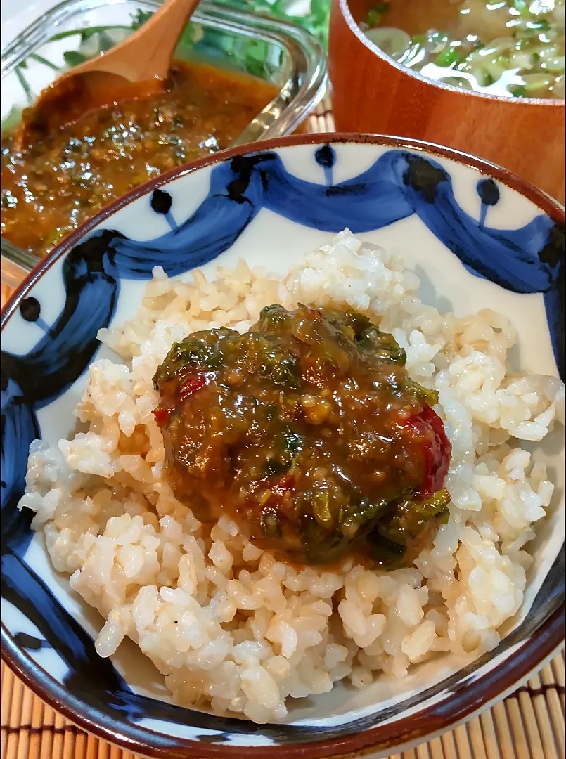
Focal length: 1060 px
So how far away from us is the mound of rice at (236, 582) in this picture? No need to be exact. Spell it out.
Nine inches
If I drew a straight line from the mound of rice at (236, 582) to the red chili piece at (432, 449), how long would it be? No need to be exact. Spell it out.
Two inches
camera to the red chili piece at (432, 449) distance pls
No need to be exact. Spell it out.
Nine inches
Could you check if the surface at (125, 403) is closer to the camera than 4 inches? (Y/N)
N
In the actual world, the surface at (13, 436) is how far from the surface at (125, 403)? No need to be exact. Spell it out.
One inch
What depth would a depth sensor at the camera report for the surface at (13, 436)? No need to be exact. Spell it out.
Ten inches
What's the distance from my viewpoint to the surface at (498, 114)? No need to be exact. Spell it out.
Eleven inches
How far back from the lens is the surface at (57, 421)? No need to be exact. Spell it out.
Ten inches
